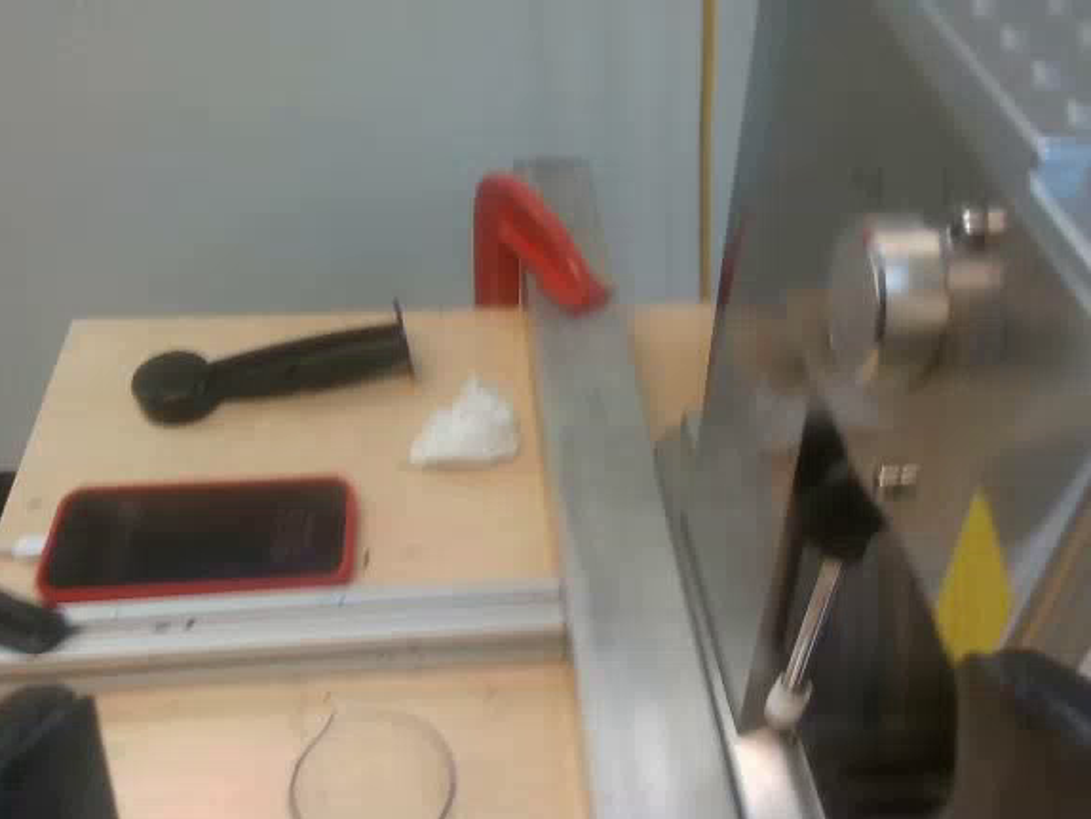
Prompt: What's the camera depth reading for the white wad located at (x=468, y=428)?
A: 22 centimetres
B: 30 centimetres
C: 42 centimetres
D: 59 centimetres
Response: D

Prompt: Distance from camera: which is greater, the steel espresso machine located at (x=911, y=407) or the aluminium rail located at (x=217, y=628)?
A: the steel espresso machine
B: the aluminium rail
Response: B

Prompt: The red-cased phone located at (x=196, y=536) or the red clamp located at (x=531, y=236): which one is nearer the camera?
A: the red-cased phone
B: the red clamp
Response: A

Prompt: How long is the red-cased phone located at (x=196, y=536) physically?
A: 4 centimetres
B: 2 centimetres
C: 8 centimetres
D: 15 centimetres
Response: D

